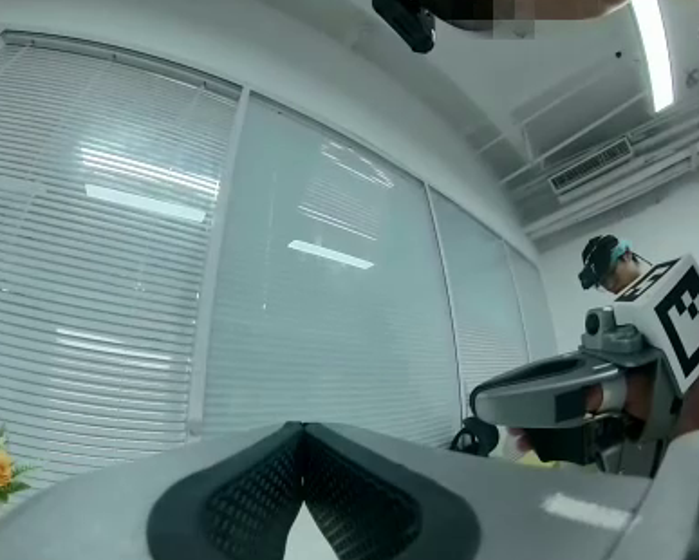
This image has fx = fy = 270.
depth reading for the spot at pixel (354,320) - 90.6 centimeters
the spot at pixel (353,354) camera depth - 85.0 centimeters
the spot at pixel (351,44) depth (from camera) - 181.2 centimeters
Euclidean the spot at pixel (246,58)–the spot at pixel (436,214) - 129.1 centimeters
